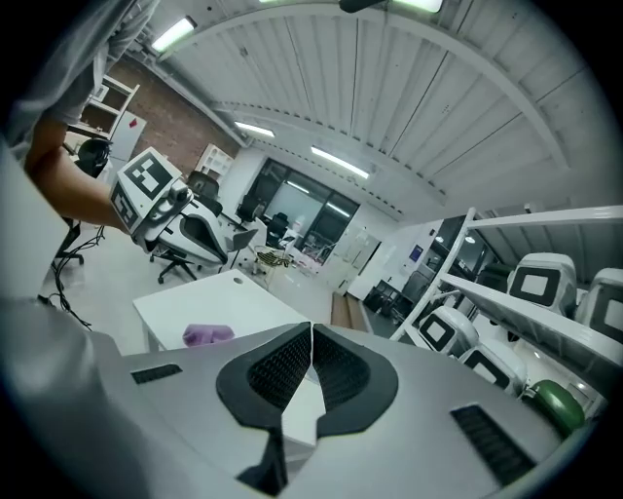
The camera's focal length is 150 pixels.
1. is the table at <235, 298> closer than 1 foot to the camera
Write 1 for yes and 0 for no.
0
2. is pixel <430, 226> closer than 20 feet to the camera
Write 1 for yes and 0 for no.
1
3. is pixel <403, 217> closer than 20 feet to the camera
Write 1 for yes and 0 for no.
1
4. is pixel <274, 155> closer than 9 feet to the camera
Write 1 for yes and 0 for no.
0
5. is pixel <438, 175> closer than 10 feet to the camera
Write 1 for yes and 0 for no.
1
